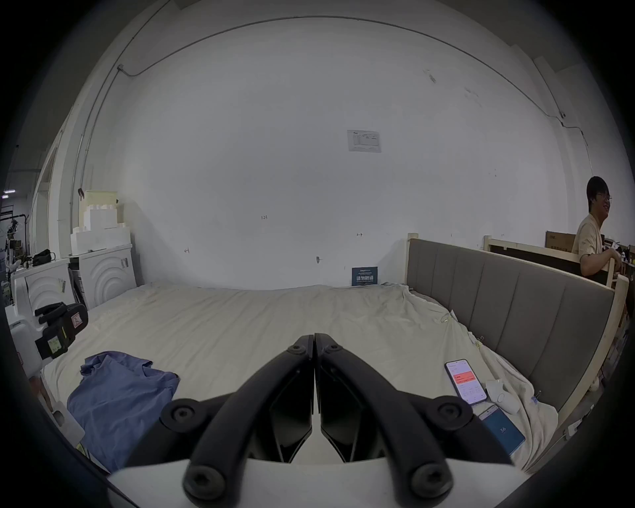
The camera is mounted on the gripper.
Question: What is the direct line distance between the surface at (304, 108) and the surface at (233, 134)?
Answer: about 52.5 centimeters

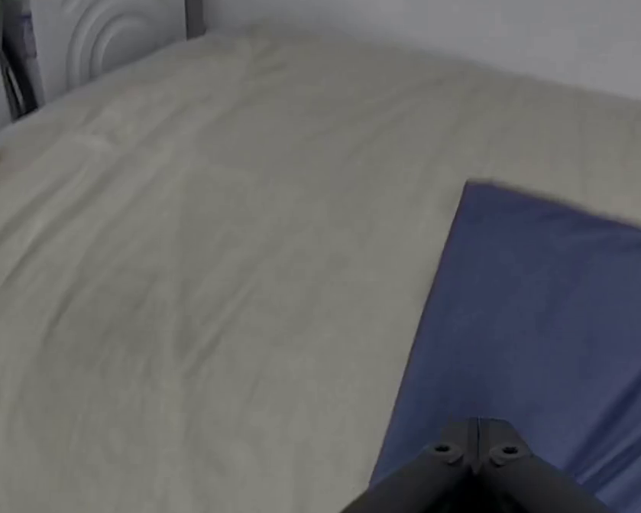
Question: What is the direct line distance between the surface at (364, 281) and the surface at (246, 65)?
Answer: about 69.9 centimeters

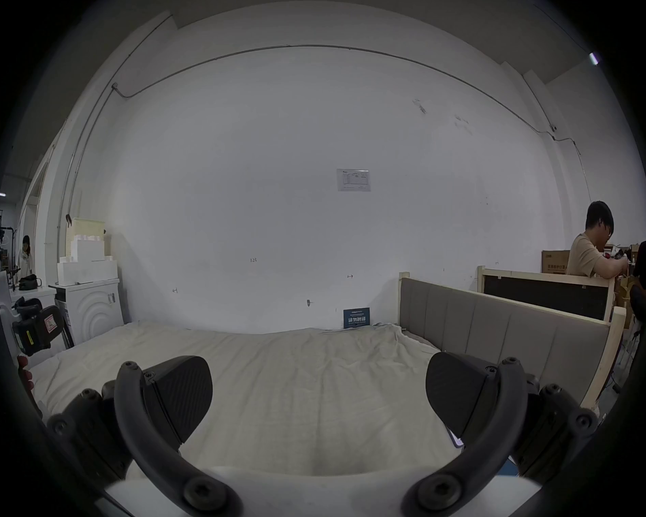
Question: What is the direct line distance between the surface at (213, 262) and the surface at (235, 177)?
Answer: about 58.9 centimeters

